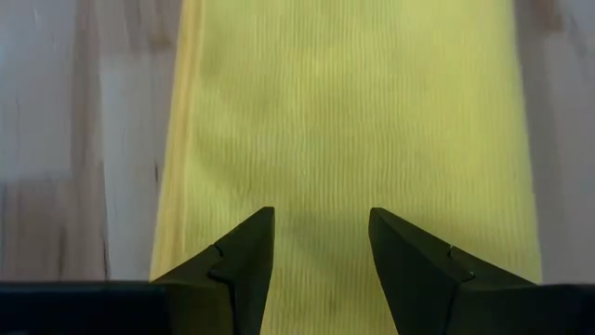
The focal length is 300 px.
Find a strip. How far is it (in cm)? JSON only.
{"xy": [353, 121], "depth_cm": 12.5}
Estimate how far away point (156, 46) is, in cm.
13.8
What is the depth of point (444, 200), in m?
0.119
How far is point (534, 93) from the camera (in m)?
0.135
